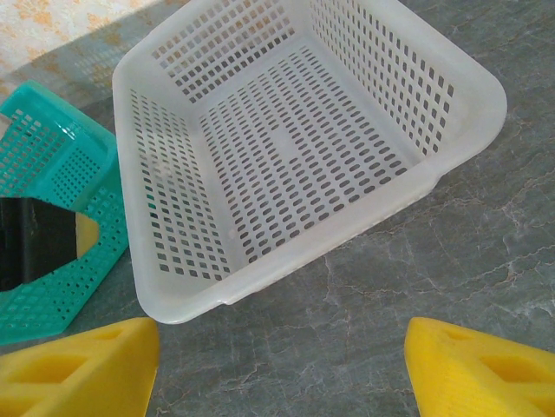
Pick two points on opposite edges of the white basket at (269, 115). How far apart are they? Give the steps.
Real span ≈ 26.5 cm
Edges: (125, 202), (431, 28)
Span in the image = √((431 - 125)² + (202 - 28)²) = 352 px
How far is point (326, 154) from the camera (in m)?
0.340
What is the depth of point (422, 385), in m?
0.083
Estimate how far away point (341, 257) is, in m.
0.294
